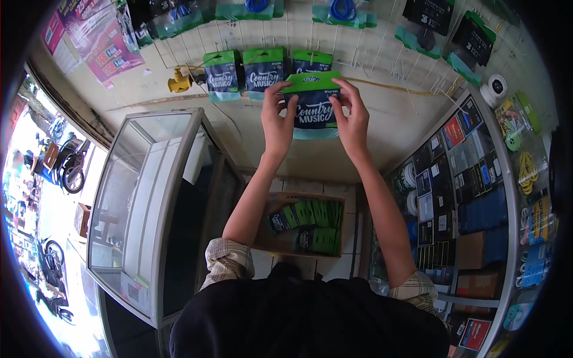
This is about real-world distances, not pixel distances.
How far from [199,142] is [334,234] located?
0.651m

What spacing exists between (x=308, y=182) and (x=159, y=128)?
1.095 metres

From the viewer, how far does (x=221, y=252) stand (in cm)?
28.4

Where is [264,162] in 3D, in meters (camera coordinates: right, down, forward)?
(-0.036, -0.019, 0.329)

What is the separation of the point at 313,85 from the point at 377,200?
0.233 meters

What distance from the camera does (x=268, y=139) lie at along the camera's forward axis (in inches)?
12.39

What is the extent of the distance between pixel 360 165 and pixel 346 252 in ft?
3.652

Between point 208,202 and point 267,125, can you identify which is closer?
point 267,125

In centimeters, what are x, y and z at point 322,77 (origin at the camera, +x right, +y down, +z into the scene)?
(6.4, -16.0, 27.5)

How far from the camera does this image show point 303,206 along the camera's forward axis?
76.8 cm

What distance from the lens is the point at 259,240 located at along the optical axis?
82.8cm

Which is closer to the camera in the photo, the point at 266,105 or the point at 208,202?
the point at 266,105

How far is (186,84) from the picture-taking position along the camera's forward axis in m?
0.508

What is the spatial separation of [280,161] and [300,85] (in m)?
0.139

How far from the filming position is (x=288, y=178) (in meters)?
1.364

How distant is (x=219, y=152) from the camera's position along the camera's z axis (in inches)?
31.85

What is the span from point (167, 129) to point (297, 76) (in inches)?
34.81

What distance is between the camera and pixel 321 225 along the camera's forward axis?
719 mm

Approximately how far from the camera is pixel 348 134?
0.958ft

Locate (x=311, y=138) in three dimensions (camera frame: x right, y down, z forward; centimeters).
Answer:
(5.6, -7.2, 38.4)
